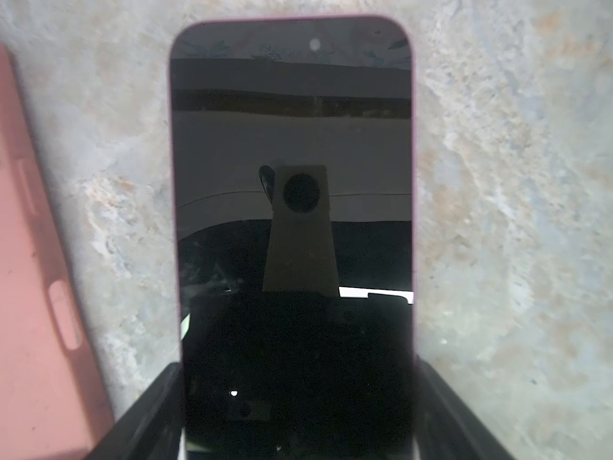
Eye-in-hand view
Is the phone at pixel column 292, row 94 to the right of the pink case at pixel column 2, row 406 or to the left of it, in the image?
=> right
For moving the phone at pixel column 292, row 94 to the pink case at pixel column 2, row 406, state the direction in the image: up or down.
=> down
